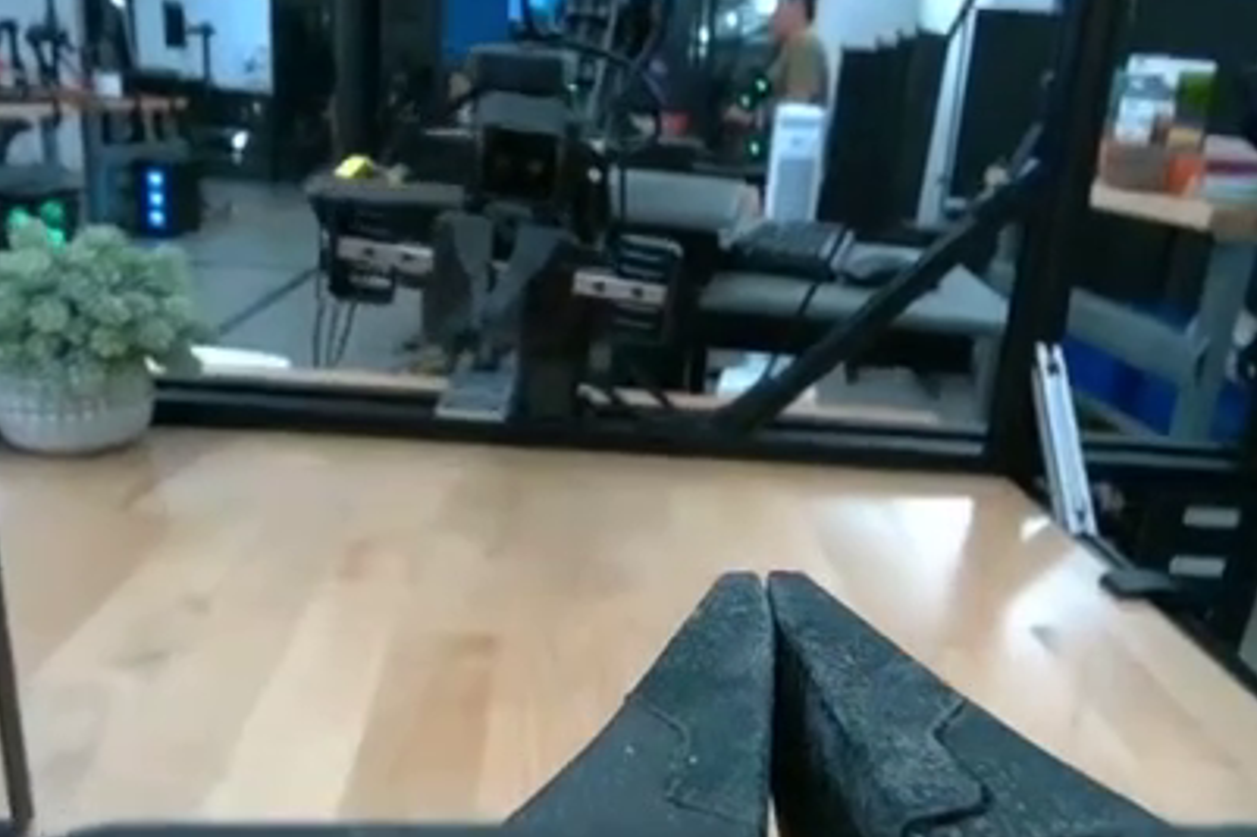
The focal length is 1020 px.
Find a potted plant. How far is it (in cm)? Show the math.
Position in the image: (79, 305)
Edges: (51, 232), (119, 444)
Size in pixels = sqrt((119 - 51)^2 + (444 - 232)^2) = 223 px
True size ≈ 13.7 cm
Distance from the camera = focal length * true size / size in pixels = 1020 * 13.7 / 223 = 62.7 cm
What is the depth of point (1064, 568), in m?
0.639
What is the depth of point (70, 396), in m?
0.621
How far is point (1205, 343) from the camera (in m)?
2.367
